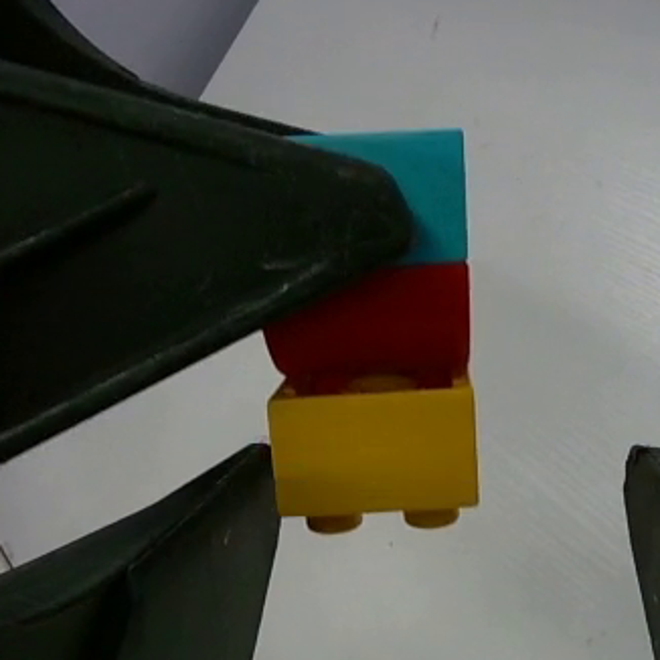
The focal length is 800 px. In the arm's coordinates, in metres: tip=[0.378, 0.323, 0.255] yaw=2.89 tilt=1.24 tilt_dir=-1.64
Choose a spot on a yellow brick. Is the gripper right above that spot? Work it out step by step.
Yellow brick: pixel (379, 450)
Where the gripper would land: (450, 462)
Gap right in the picture ≈ 0.005 m, after correcting for the viewing angle (in raw pixels, the point is left of the landing spot)
Gap up in the picture ≈ -0.004 m
Picture right, in the arm's axes = (cos(yaw), sin(yaw)) = (cos(2.89), sin(2.89)) = (-0.969, 0.249)
Picture up, in the arm's axes = (-sin(yaw), cos(yaw)) = (-0.249, -0.969)
Move = gap right * picture right + gap up * picture up = 0.005 * (-0.969, 0.249) + (-0.004) * (-0.249, -0.969) = (-0.004, 0.005) m
New position = tip + move = (0.378, 0.323) + (-0.004, 0.005) = (0.374, 0.328) m
Distance to move = sqrt((-0.004)^2 + 0.005^2) = 0.006 m
Lined up (within 0.02 m)? 0.006 < 0.02, so yes
